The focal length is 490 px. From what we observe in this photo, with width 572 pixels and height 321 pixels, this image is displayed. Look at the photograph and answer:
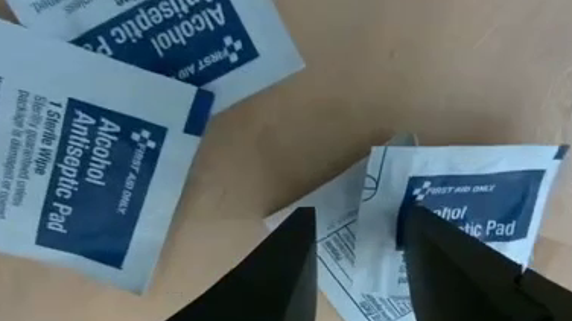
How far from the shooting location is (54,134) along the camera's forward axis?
9.5 centimetres

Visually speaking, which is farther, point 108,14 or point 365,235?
point 365,235

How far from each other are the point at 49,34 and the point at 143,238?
4.4 centimetres

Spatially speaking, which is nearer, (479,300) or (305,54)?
(479,300)

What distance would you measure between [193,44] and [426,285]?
6.5cm

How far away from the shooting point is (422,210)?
106mm

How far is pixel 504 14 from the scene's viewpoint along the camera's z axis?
0.333 feet

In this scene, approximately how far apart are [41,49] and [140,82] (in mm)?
17

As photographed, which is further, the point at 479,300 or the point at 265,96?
the point at 265,96

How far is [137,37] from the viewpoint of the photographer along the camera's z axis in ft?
0.300

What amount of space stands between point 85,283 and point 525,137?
0.347 feet

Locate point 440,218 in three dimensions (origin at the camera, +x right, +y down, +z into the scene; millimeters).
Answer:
(32, 12, 101)

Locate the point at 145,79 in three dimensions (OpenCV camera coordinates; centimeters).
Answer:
(-2.6, -1.5, 9.2)

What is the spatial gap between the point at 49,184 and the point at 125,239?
1.9 centimetres

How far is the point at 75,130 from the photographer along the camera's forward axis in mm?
95

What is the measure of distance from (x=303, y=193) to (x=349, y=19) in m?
0.039

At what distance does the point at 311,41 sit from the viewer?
0.099m

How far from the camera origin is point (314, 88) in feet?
0.336

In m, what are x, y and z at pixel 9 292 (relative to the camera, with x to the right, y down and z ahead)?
(-0.059, 0.028, 0.110)

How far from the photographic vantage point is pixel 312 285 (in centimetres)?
8.6

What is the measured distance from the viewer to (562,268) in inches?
5.09
